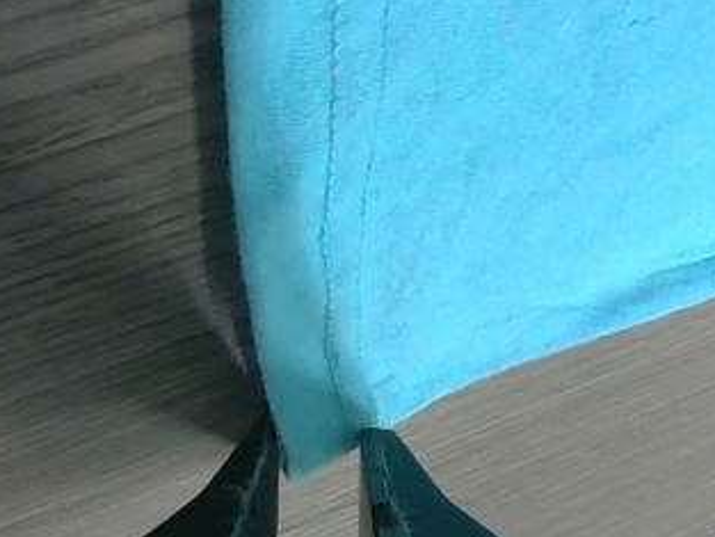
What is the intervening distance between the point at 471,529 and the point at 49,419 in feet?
0.200

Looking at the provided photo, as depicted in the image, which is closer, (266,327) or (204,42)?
(204,42)

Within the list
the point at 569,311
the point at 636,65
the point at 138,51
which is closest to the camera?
the point at 138,51

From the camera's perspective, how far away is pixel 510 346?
6.20 inches

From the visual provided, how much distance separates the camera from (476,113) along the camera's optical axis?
11.3 cm

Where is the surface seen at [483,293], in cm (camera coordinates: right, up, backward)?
(2.0, -0.4, -14.2)

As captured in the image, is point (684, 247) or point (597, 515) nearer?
point (684, 247)

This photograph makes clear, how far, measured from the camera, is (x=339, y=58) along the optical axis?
3.84 inches

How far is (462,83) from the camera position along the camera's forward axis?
108 mm

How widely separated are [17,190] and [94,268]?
1.5cm

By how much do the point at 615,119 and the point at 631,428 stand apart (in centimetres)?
11.6

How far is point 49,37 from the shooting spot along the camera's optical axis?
0.083 metres

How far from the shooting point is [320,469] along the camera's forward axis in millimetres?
154

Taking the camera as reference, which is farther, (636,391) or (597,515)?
(597,515)

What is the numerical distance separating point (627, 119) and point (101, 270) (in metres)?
0.074

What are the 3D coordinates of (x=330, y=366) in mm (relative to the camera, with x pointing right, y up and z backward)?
(-4, -15, -136)

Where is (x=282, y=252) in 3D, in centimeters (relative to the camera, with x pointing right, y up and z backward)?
(-1.0, 0.2, -11.4)

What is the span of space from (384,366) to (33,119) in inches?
2.87

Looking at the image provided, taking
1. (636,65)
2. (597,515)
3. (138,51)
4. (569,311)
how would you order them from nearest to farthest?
(138,51) → (636,65) → (569,311) → (597,515)

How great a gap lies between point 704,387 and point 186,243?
15.7 centimetres

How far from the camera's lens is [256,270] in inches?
4.49

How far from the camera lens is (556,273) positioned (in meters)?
0.147

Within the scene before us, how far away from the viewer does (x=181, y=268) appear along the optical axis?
112 mm
